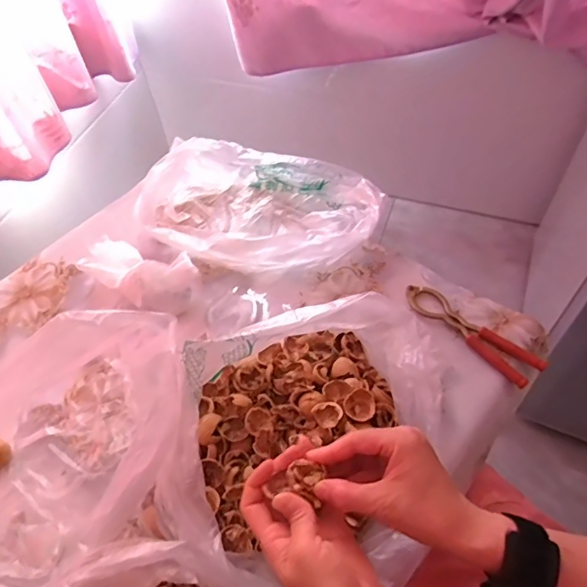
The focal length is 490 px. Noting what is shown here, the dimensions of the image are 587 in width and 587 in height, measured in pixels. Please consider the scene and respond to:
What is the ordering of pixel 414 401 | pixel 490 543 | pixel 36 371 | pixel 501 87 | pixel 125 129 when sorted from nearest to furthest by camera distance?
pixel 490 543, pixel 414 401, pixel 36 371, pixel 501 87, pixel 125 129

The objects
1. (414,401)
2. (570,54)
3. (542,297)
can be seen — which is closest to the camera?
(414,401)

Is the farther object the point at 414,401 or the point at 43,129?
the point at 43,129

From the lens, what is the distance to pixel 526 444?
1017 millimetres

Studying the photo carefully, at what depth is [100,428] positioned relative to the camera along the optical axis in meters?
0.547

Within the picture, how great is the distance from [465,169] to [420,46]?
1.212 ft

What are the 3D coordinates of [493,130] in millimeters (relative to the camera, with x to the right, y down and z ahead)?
(501, -408, 1223)

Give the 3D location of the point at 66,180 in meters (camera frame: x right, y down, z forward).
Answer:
(-0.658, -0.329, 1.418)

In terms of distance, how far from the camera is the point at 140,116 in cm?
144.1

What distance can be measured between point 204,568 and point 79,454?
0.229 metres

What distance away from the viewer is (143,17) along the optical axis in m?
1.389

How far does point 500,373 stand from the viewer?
554mm

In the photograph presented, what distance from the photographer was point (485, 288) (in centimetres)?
127.6

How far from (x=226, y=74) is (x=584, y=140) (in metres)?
0.992

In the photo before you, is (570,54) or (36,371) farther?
(570,54)

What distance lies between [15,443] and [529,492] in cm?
91.8

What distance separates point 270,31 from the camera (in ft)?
3.768

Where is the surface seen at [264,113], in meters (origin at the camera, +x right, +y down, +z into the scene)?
(-0.092, -0.570, 1.544)

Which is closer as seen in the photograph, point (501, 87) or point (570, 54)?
point (570, 54)

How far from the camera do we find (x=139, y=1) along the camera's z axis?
135.2 centimetres

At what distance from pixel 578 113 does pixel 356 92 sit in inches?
21.85

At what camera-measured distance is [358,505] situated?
0.362 meters

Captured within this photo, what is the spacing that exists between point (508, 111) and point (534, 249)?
406 mm
